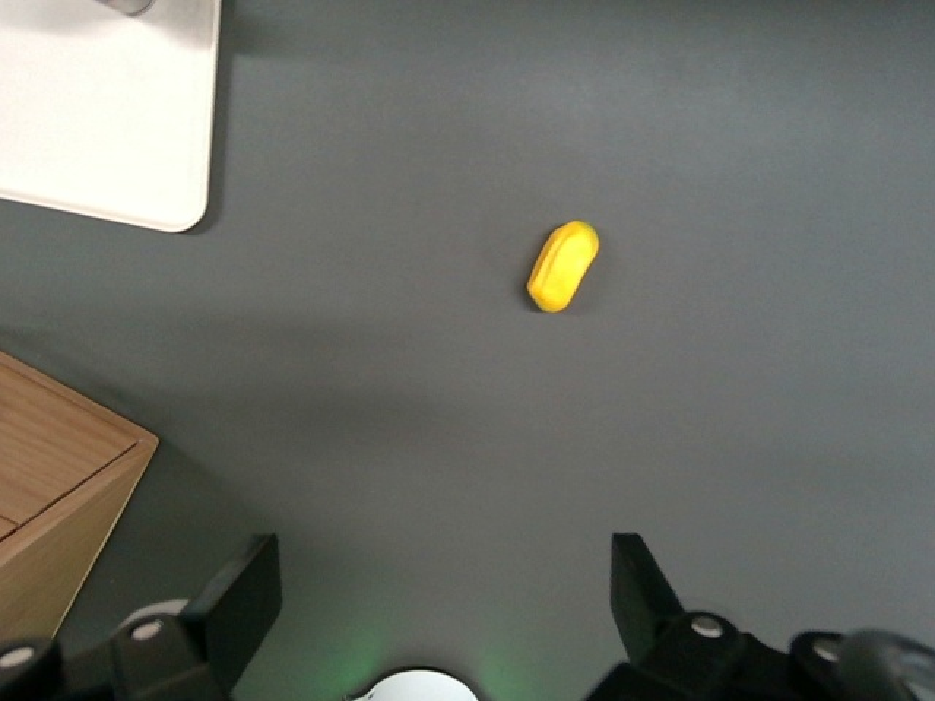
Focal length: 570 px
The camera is 51.9 cm above the tabletop.
